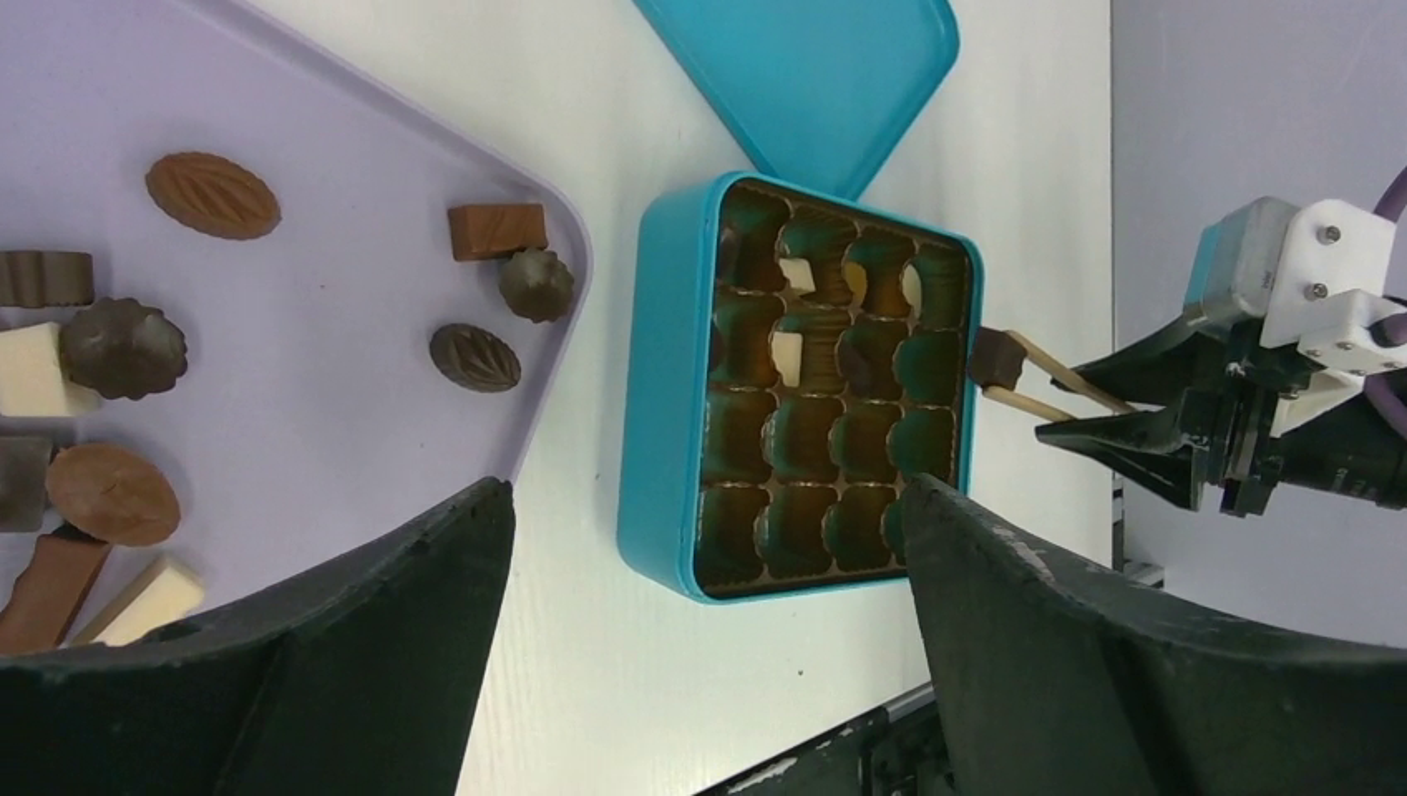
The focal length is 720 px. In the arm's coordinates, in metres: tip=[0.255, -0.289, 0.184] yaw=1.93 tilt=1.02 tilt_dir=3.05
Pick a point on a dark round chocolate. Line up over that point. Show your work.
Dark round chocolate: at (120, 340)
Going straight down, the gripper lands at: (463, 445)
Offset right in the picture ~ -0.106 m
Offset up in the picture ~ 0.037 m
Picture right, in the arm's axes = (cos(yaw), sin(yaw)) = (cos(1.93), sin(1.93)) = (-0.352, 0.936)
Picture up, in the arm's axes = (-sin(yaw), cos(yaw)) = (-0.936, -0.352)
Move = offset right * picture right + offset up * picture up = -0.106 * (-0.352, 0.936) + 0.037 * (-0.936, -0.352) = (0.003, -0.112) m
Target = tip + move = (0.255, -0.289) + (0.003, -0.112) = (0.258, -0.401) m
Length of the move = sqrt(0.003**2 + (-0.112)**2) = 0.112 m
Lined up to begin with (within 0.02 m)? 0.112 >= 0.02, so no
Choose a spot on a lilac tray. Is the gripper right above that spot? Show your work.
Lilac tray: at (314, 435)
Going straight down, the gripper lands at: (463, 445)
Offset right in the picture ~ -0.053 m
Offset up in the picture ~ 0.006 m
Picture right, in the arm's axes = (cos(yaw), sin(yaw)) = (cos(1.93), sin(1.93)) = (-0.352, 0.936)
Picture up, in the arm's axes = (-sin(yaw), cos(yaw)) = (-0.936, -0.352)
Move = offset right * picture right + offset up * picture up = -0.053 * (-0.352, 0.936) + 0.006 * (-0.936, -0.352) = (0.013, -0.052) m
Target = tip + move = (0.255, -0.289) + (0.013, -0.052) = (0.268, -0.341) m
Length of the move = sqrt(0.013**2 + (-0.052)**2) = 0.054 m
Lined up (within 0.02 m)? 0.054 >= 0.02, so no
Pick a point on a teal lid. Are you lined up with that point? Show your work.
Teal lid: at (818, 73)
Going straight down, the gripper lands at: (463, 445)
Offset right in the picture ~ 0.189 m
Offset up in the picture ~ 0.194 m
Picture right, in the arm's axes = (cos(yaw), sin(yaw)) = (cos(1.93), sin(1.93)) = (-0.352, 0.936)
Picture up, in the arm's axes = (-sin(yaw), cos(yaw)) = (-0.936, -0.352)
Move = offset right * picture right + offset up * picture up = 0.189 * (-0.352, 0.936) + 0.194 * (-0.936, -0.352) = (-0.248, 0.109) m
Target = tip + move = (0.255, -0.289) + (-0.248, 0.109) = (0.007, -0.180) m
Length of the move = sqrt((-0.248)**2 + 0.109**2) = 0.271 m
Lined up (within 0.02 m)? 0.271 >= 0.02, so no
